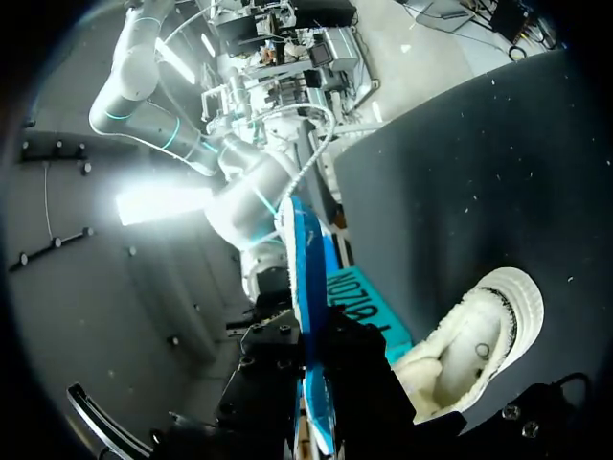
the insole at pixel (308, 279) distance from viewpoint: 9 cm
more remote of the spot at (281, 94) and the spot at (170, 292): the spot at (281, 94)
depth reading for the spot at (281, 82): 303 cm
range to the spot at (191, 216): 343 cm
